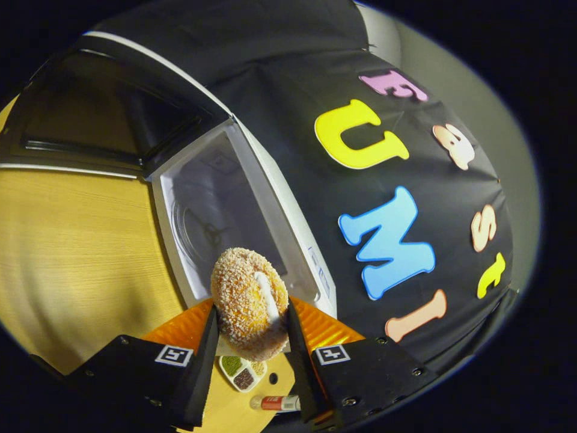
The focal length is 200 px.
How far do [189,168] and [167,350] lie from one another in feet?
1.265

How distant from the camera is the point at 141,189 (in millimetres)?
306

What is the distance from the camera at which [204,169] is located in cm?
38.3

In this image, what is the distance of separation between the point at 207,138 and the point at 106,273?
0.312m

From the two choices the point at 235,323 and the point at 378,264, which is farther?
the point at 378,264

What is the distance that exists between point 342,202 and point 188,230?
19.19 inches

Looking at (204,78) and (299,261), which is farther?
(204,78)

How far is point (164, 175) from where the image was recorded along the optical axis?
325 millimetres

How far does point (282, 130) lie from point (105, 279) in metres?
0.711

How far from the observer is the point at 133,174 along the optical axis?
0.272m

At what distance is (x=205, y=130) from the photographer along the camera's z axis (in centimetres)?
28.9

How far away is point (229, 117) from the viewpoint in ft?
0.936

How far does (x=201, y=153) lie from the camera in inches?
13.03

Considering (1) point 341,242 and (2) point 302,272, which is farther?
(1) point 341,242

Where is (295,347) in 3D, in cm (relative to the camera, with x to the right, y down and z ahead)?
(0.8, 8.2, 8.4)

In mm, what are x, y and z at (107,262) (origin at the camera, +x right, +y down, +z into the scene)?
(-261, 78, 180)

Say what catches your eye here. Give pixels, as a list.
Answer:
- small compartment dish (241,371)
- red-and-white tube (277,403)
- dark door (101,126)

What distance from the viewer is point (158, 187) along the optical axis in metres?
0.313
